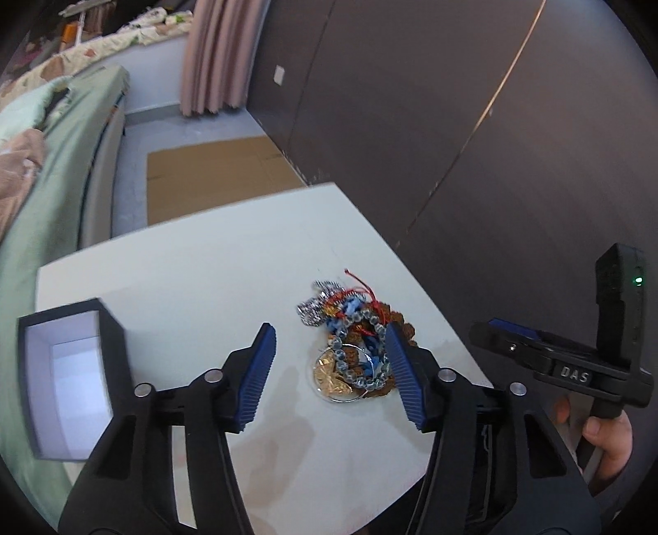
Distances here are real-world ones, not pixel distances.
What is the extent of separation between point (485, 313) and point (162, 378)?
0.693m

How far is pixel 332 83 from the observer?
779 millimetres

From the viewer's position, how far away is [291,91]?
99.0cm

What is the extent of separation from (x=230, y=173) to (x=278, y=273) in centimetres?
94.8

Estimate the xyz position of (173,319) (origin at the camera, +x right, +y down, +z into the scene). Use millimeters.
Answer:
(-142, 51, 195)

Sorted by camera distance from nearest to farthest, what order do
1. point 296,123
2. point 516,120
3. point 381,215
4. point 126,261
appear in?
point 126,261 < point 516,120 < point 381,215 < point 296,123

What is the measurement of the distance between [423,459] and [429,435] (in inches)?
1.06

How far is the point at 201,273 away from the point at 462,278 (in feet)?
2.031

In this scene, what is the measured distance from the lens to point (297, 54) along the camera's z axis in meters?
0.868

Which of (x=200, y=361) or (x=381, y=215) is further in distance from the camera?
(x=381, y=215)

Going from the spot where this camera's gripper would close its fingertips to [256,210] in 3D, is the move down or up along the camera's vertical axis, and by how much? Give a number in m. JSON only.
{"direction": "up", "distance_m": 0.102}

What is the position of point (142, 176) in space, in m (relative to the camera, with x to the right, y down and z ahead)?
(-0.842, -0.393, 0.861)

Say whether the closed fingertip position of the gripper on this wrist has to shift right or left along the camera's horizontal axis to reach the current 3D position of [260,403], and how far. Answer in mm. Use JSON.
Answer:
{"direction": "left", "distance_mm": 56}

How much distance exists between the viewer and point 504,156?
42.9cm

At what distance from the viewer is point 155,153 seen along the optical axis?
96.8 cm

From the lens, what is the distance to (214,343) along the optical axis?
19.7cm

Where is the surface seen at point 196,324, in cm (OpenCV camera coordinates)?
(-12.0, 5.4, 20.2)

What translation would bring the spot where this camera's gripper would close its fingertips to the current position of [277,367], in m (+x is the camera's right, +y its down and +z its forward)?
(-0.045, 0.055, 0.074)

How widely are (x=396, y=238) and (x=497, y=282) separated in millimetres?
347

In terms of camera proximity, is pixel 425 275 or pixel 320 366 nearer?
pixel 320 366

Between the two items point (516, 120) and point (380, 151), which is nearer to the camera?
point (516, 120)

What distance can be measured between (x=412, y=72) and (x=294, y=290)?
0.674 metres

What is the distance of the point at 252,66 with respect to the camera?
1221 mm

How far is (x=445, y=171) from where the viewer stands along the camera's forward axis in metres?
0.571

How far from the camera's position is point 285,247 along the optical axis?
11.11 inches

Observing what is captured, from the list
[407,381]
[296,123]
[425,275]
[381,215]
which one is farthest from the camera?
[296,123]

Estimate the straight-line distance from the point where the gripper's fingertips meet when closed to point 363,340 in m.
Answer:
0.100
